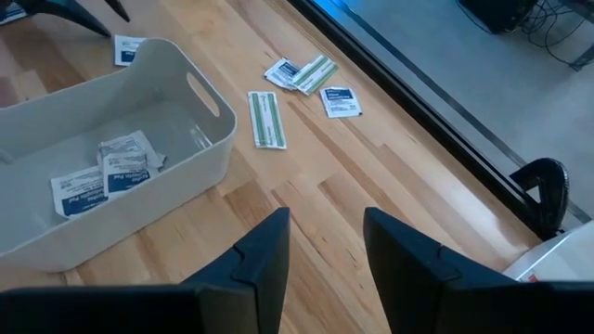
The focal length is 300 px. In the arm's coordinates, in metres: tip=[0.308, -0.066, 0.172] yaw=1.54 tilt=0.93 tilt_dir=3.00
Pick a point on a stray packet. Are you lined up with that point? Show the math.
Stray packet: pixel (77, 188)
Where the gripper would land if lowered straight down: (284, 299)
Gap right in the picture ≈ -0.195 m
Gap up in the picture ≈ 0.084 m
Picture right, in the arm's axes = (cos(yaw), sin(yaw)) = (cos(1.54), sin(1.54)) = (0.031, 1.000)
Picture up, in the arm's axes = (-sin(yaw), cos(yaw)) = (-1.000, 0.031)
Move = gap right × picture right + gap up × picture up = -0.195 × (0.031, 1.000) + 0.084 × (-1.000, 0.031) = (-0.090, -0.192) m
New position = tip + move = (0.308, -0.066) + (-0.090, -0.192) = (0.218, -0.258) m
Distance to move = √((-0.090)² + (-0.192)²) = 0.212 m
Lined up (within 0.02 m)? 0.212 ≥ 0.02, so no
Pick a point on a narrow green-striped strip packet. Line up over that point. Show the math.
Narrow green-striped strip packet: pixel (266, 124)
Where the gripper would land if lowered straight down: (284, 299)
Gap right in the picture ≈ -0.029 m
Gap up in the picture ≈ 0.192 m
Picture right, in the arm's axes = (cos(yaw), sin(yaw)) = (cos(1.54), sin(1.54)) = (0.031, 1.000)
Picture up, in the arm's axes = (-sin(yaw), cos(yaw)) = (-1.000, 0.031)
Move = gap right × picture right + gap up × picture up = -0.029 × (0.031, 1.000) + 0.192 × (-1.000, 0.031) = (-0.193, -0.023) m
New position = tip + move = (0.308, -0.066) + (-0.193, -0.023) = (0.115, -0.089) m
Distance to move = √((-0.193)² + (-0.023)²) = 0.194 m
Lined up to begin with (within 0.02 m)? 0.194 ≥ 0.02, so no
